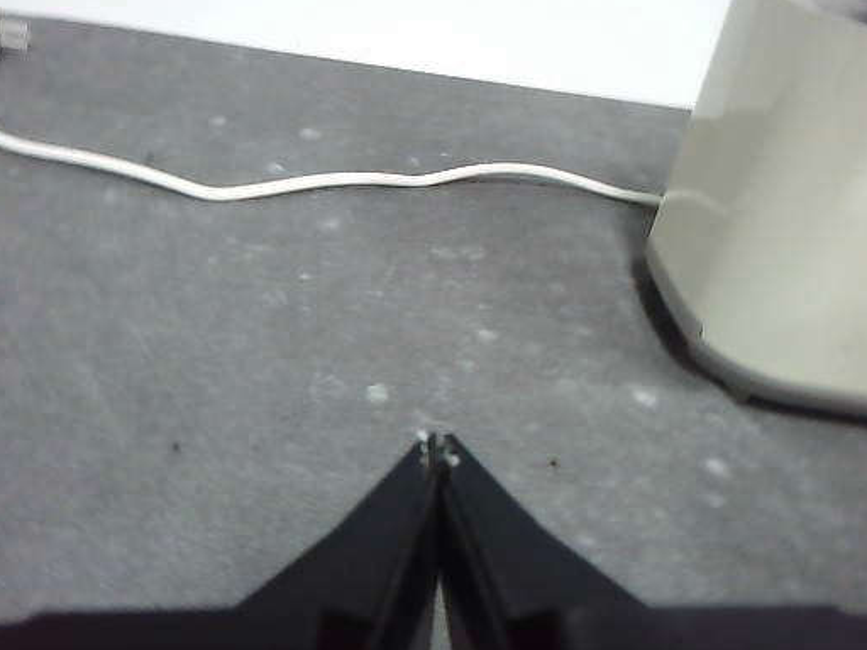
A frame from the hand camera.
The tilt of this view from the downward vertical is 56 deg.
